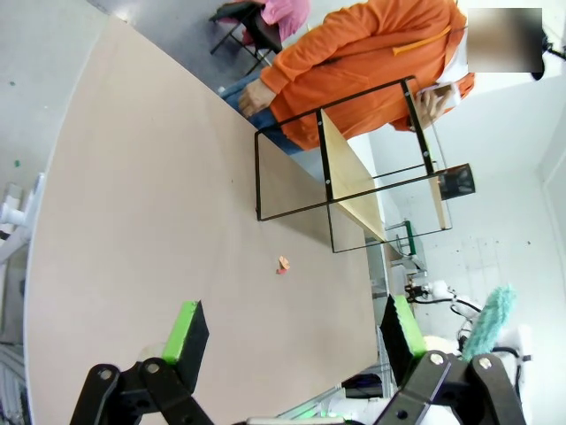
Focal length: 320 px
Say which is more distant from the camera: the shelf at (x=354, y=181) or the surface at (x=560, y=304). The surface at (x=560, y=304) sits farther back.
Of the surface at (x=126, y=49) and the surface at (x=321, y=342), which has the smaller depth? That would be the surface at (x=126, y=49).
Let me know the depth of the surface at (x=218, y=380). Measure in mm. About 418 millimetres.
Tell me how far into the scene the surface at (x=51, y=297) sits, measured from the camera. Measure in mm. It's about 243 millimetres away.
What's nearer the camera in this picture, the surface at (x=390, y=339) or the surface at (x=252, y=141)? The surface at (x=390, y=339), I think.
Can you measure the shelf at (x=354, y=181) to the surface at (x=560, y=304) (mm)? Close to 3427 millimetres.
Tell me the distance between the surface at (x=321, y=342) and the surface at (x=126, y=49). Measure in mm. roughly 730 millimetres
